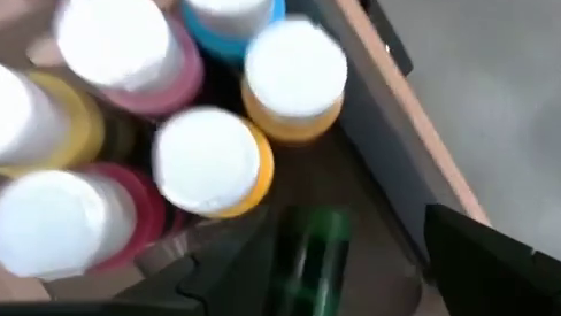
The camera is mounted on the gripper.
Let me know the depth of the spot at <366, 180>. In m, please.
Roughly 0.201 m.
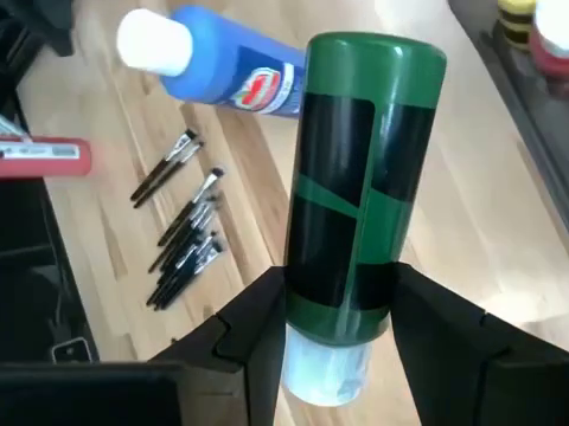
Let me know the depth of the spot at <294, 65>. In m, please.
Roughly 0.253 m.
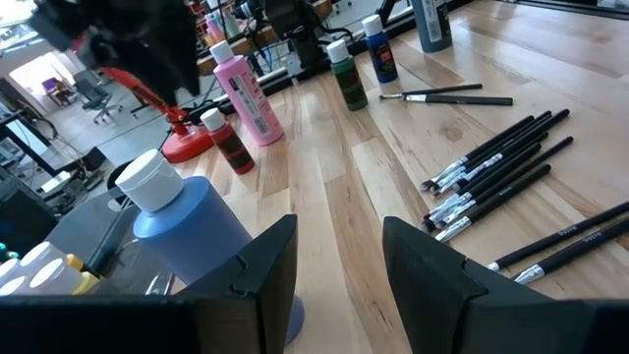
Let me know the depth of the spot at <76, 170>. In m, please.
Roughly 3.876 m.
